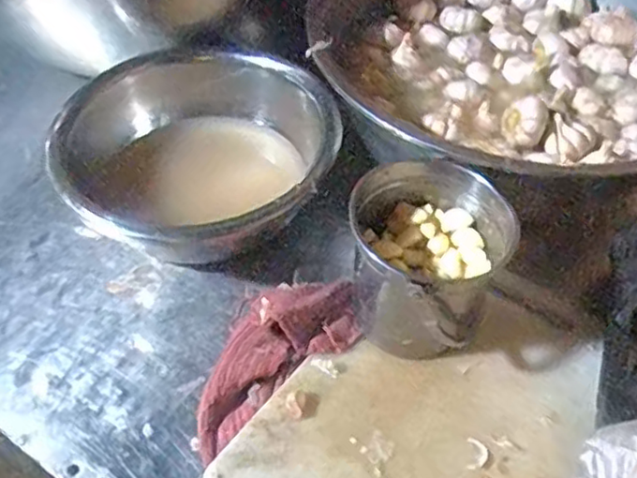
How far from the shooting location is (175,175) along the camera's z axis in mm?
757

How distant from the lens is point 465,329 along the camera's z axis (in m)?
0.591

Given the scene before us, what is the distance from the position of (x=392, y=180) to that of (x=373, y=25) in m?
0.299

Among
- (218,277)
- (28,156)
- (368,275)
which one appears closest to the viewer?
(368,275)

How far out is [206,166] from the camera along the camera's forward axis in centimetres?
75.8

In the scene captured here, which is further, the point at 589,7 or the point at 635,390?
the point at 589,7

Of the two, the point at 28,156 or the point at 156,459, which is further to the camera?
the point at 28,156

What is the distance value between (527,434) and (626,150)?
0.976 feet

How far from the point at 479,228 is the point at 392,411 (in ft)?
0.580

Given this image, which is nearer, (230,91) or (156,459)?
(156,459)

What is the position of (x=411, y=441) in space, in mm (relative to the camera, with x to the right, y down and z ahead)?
(77, 168, 539)

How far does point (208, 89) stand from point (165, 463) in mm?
407

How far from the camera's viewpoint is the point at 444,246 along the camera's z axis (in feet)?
1.879

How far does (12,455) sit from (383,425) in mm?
1181

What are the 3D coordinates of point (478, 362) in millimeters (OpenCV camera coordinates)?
(143, 111, 585)

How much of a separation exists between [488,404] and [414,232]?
161 mm

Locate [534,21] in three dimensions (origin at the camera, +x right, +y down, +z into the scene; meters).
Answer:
(0.262, -0.264, 0.791)

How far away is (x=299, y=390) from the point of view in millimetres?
567

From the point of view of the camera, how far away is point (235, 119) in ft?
2.470

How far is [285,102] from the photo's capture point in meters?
0.723

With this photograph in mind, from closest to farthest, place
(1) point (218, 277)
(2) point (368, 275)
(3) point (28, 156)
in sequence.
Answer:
(2) point (368, 275)
(1) point (218, 277)
(3) point (28, 156)

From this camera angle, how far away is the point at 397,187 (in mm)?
572

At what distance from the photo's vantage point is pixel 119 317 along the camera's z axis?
65.0 centimetres
